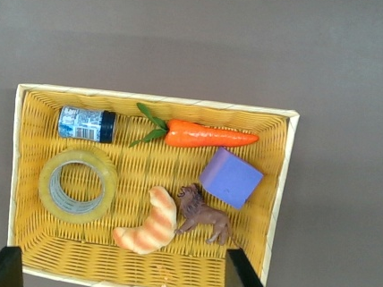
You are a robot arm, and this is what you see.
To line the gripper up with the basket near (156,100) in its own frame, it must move 6.7 cm up.
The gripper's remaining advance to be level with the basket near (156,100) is 24.5 cm.
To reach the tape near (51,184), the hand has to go left.
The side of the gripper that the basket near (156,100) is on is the right.
